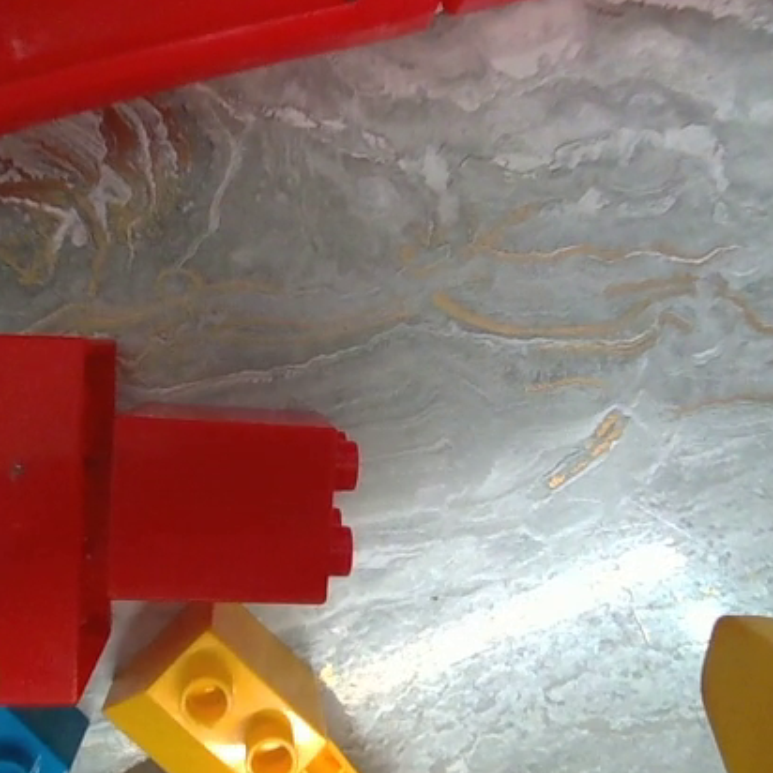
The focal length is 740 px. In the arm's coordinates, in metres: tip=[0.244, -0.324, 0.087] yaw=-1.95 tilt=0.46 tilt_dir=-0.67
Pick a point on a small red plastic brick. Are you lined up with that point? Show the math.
Small red plastic brick: at (222, 496)
Where the gripper would land: (313, 583)
Offset right in the image ≈ -0.016 m
Offset up in the image ≈ 0.016 m
Image right, in the arm's axes = (cos(yaw), sin(yaw)) = (cos(-1.95), sin(-1.95)) = (-0.370, -0.929)
Image up, in the arm's axes = (-sin(yaw), cos(yaw)) = (0.929, -0.370)
Move = offset right × image right + offset up × image up = -0.016 × (-0.370, -0.929) + 0.016 × (0.929, -0.370) = (0.021, 0.009) m
Goal = tip + move = (0.244, -0.324) + (0.021, 0.009) = (0.265, -0.315) m
Distance to move = √(0.021² + 0.009²) = 0.023 m
Lined up (within 0.02 m)? 0.023 ≥ 0.02, so no
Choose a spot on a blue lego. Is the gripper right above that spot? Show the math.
Blue lego: at (30, 749)
Where the gripper would land: (313, 583)
Offset right in the image ≈ -0.053 m
Offset up in the image ≈ -0.033 m
Image right, in the arm's axes = (cos(yaw), sin(yaw)) = (cos(-1.95), sin(-1.95)) = (-0.370, -0.929)
Image up, in the arm's axes = (-sin(yaw), cos(yaw)) = (0.929, -0.370)
Move = offset right × image right + offset up × image up = -0.053 × (-0.370, -0.929) + (-0.033) × (0.929, -0.370) = (-0.011, 0.061) m
Goal = tip + move = (0.244, -0.324) + (-0.011, 0.061) = (0.233, -0.263) m
Distance to move = √((-0.011)² + 0.061²) = 0.062 m
Lined up (within 0.02 m)? 0.062 ≥ 0.02, so no
